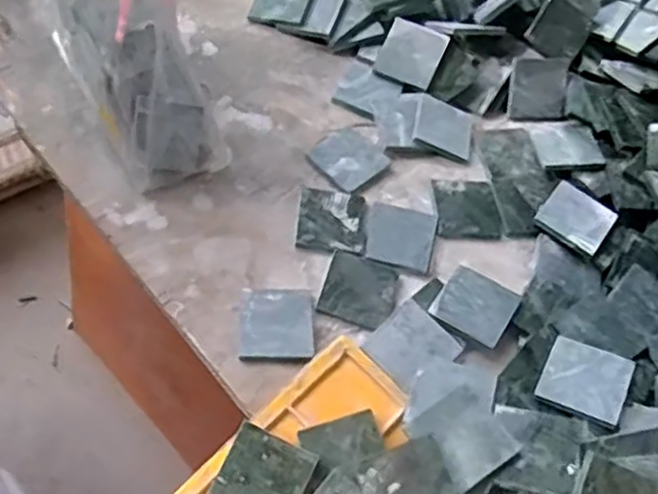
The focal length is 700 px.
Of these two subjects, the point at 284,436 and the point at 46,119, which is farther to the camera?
the point at 46,119

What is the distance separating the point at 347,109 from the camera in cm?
56.3

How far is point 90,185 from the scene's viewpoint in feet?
1.62

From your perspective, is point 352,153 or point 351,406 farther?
point 352,153

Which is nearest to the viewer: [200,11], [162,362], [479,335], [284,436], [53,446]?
[284,436]

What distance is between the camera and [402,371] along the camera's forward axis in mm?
450

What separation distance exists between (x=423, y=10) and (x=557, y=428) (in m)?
0.36

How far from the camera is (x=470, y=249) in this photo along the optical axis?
0.52 meters

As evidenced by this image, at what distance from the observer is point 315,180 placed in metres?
0.52

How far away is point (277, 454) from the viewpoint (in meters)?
0.40

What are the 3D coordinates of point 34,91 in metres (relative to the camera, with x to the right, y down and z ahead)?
(-0.222, -0.117, 0.513)

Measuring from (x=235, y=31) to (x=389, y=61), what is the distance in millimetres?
131

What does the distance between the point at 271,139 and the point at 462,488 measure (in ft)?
0.95

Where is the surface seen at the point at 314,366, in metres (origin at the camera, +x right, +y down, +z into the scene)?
(-0.009, 0.075, 0.439)

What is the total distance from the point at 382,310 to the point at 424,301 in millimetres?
29

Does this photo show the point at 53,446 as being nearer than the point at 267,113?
No

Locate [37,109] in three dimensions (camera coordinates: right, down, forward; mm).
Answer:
(-216, -102, 506)

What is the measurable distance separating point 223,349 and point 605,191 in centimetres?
31.3

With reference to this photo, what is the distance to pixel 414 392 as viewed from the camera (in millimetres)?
429

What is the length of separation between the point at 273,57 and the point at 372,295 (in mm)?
227

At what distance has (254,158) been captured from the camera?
52.7 cm

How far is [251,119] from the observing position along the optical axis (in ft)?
1.78

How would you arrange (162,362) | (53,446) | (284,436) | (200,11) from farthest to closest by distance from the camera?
(53,446) → (162,362) → (200,11) → (284,436)
